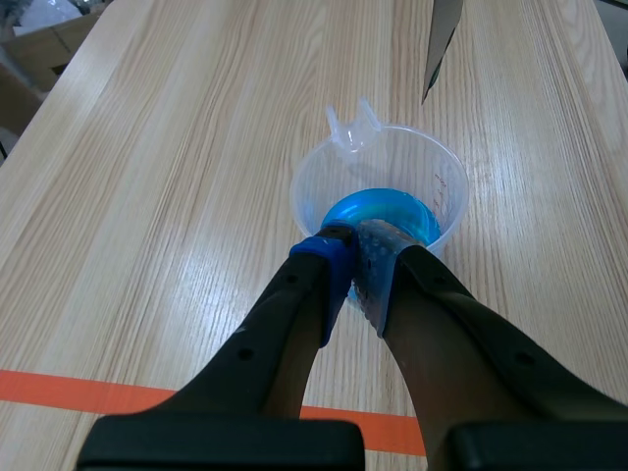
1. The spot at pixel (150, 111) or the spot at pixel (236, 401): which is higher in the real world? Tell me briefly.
The one that's higher is the spot at pixel (236, 401).
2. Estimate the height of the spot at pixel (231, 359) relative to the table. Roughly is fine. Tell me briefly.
The spot at pixel (231, 359) is 18 centimeters above the table.
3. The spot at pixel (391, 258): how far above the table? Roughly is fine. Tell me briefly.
The spot at pixel (391, 258) is 16 centimeters above the table.
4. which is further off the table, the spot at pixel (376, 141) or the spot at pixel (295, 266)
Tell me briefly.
The one that's higher is the spot at pixel (295, 266).
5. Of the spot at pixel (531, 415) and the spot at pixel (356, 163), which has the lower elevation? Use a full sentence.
Of the spot at pixel (531, 415) and the spot at pixel (356, 163), the spot at pixel (356, 163) is lower.
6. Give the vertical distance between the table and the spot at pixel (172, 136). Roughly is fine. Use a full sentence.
Measured up from the table, the spot at pixel (172, 136) is at 0 centimeters.
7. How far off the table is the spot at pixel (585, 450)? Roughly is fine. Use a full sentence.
Relative to the table, the height of the spot at pixel (585, 450) is 20 centimeters.
